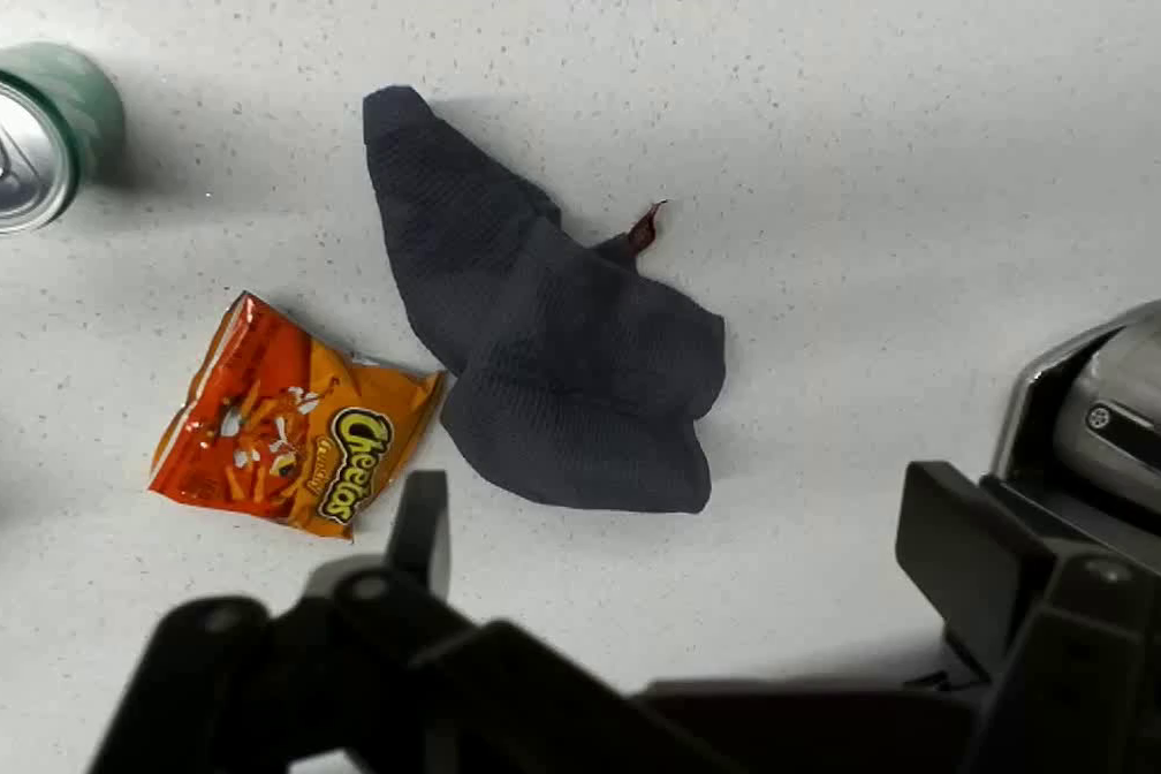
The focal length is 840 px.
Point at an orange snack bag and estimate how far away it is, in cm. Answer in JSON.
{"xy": [296, 427], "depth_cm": 41.7}
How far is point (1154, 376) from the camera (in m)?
0.498
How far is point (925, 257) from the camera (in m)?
0.494
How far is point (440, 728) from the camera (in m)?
0.096
